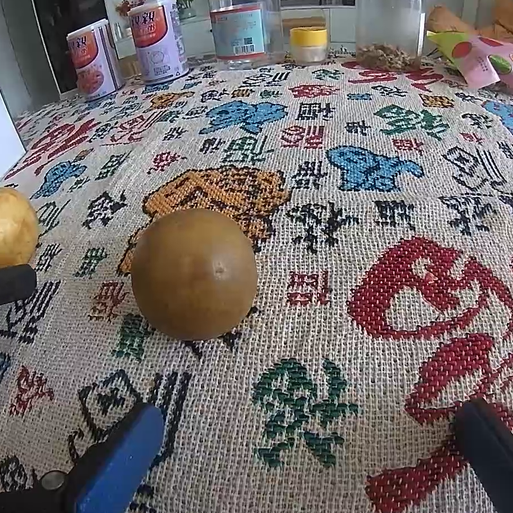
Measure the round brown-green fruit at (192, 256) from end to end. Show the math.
Actual span ~ 4.7 cm
Edges: (187, 208), (201, 340)
Apparent span = sqrt((201 - 187)**2 + (340 - 208)**2) = 133 px
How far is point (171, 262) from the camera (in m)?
0.107
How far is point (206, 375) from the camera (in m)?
0.123
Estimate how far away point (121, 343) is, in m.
0.132
